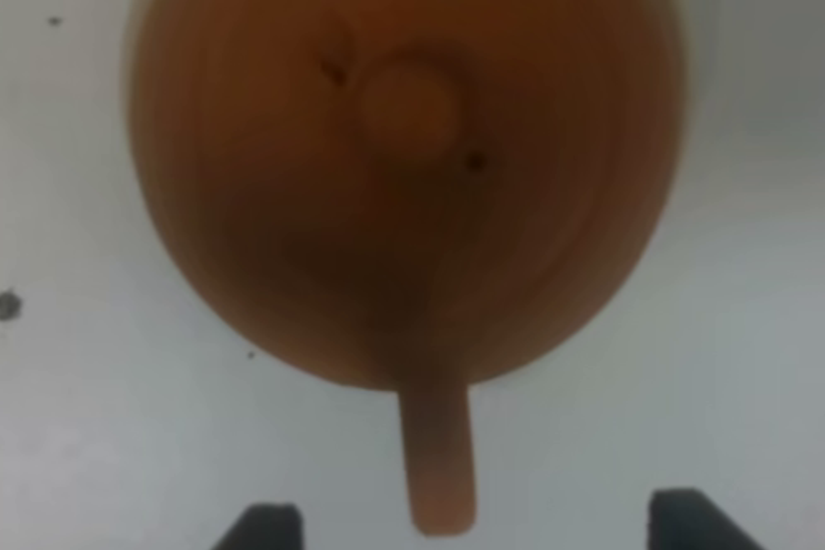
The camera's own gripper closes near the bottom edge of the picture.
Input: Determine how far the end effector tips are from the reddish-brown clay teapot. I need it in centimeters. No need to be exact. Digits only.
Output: 5
